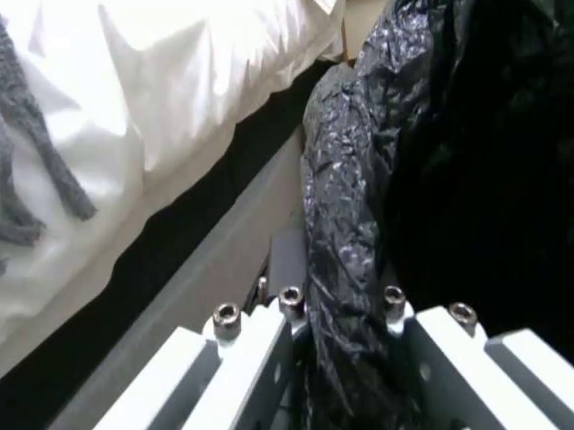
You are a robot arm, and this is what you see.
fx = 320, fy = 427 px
what is distance of the point at column 69, row 207 to the camera
Tell me briefly.
11.2 inches.

Find the distance between the point at column 4, row 111 and the camera. Tell me briefly.
It's about 9.8 inches away.

Which one's nearer, the point at column 20, row 335 or the point at column 196, row 55? Reply in plain English.
The point at column 20, row 335, by the look of it.

From the camera, how far is the point at column 149, row 232? Tell me briefly.
Maybe 17.9 inches.

how far apart the point at column 20, row 335 and the point at column 412, row 111
Tell me briefly.
Around 13.4 inches.

